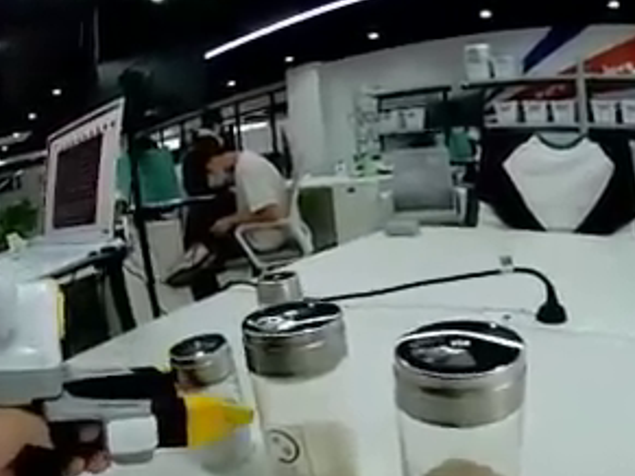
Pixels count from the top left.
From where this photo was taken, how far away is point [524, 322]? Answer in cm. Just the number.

47.7

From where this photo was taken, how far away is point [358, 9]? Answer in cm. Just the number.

526.3

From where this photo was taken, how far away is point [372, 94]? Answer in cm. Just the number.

607.0

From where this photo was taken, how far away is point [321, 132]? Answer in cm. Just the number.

632.7

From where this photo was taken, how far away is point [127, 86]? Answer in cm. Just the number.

182.5

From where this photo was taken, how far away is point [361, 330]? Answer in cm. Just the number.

52.2

